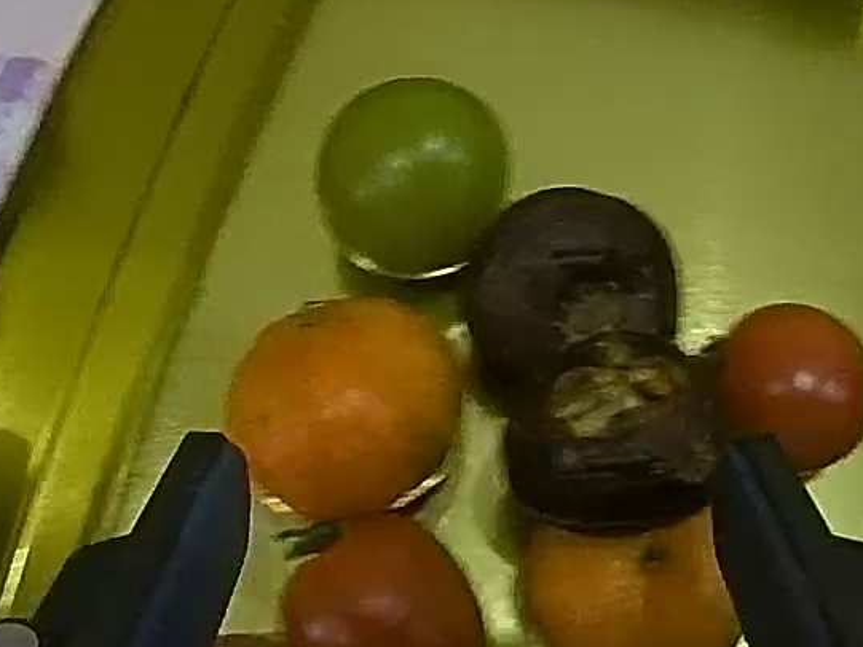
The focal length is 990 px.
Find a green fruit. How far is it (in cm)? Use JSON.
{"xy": [410, 156], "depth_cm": 17.4}
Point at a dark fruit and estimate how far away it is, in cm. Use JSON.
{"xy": [570, 263], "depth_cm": 16.7}
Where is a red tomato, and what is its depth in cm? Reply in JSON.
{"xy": [792, 372], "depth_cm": 15.9}
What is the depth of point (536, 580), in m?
0.149
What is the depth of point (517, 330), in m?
0.163
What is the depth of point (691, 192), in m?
0.206
